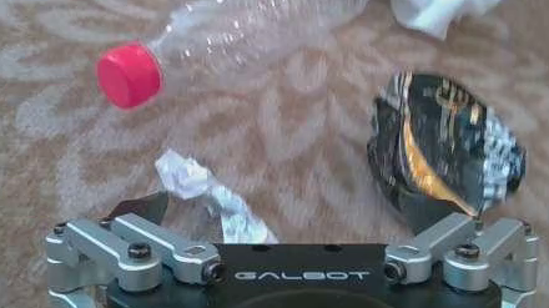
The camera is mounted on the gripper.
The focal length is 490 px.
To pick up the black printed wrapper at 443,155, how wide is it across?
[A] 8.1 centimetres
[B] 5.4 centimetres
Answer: [A]
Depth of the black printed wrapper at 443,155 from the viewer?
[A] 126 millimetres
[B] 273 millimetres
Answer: [B]
